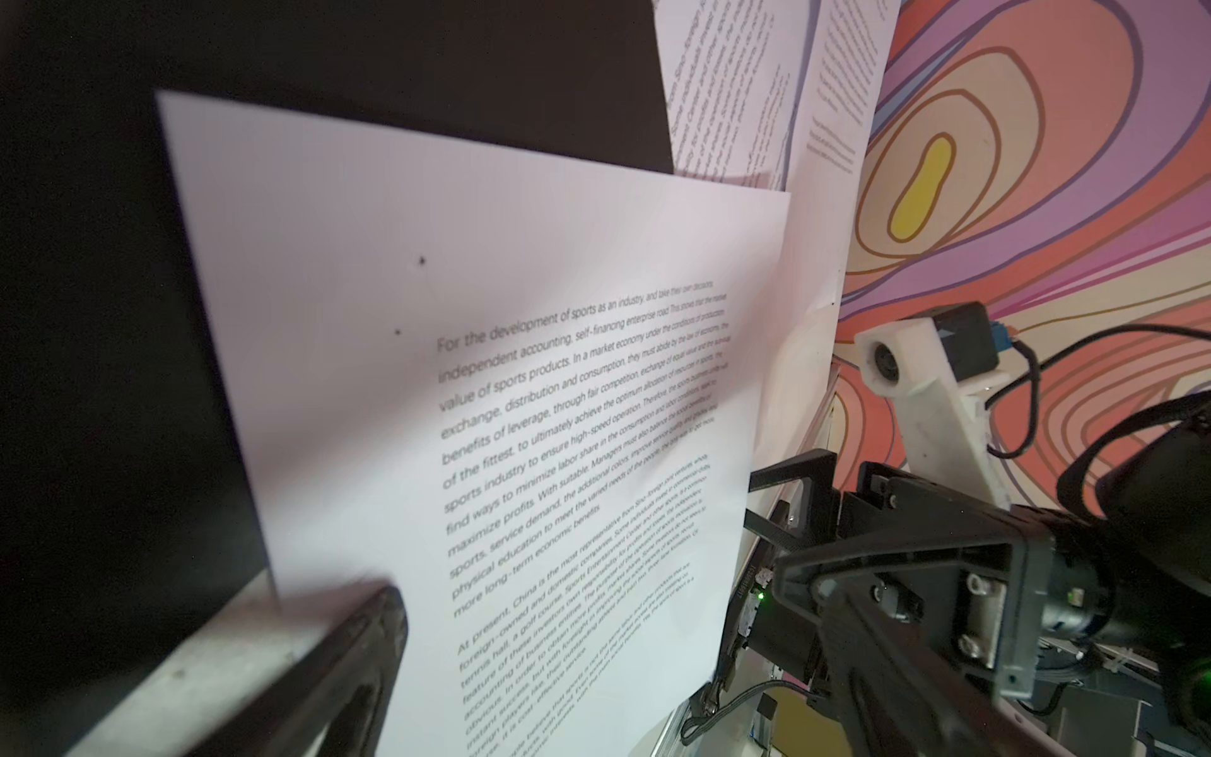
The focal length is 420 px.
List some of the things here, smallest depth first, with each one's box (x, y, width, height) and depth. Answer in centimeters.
white printed paper: [160, 93, 627, 664], 11.1 cm
white printed paper: [653, 0, 165, 189], 15.8 cm
white printed paper: [754, 0, 145, 466], 25.9 cm

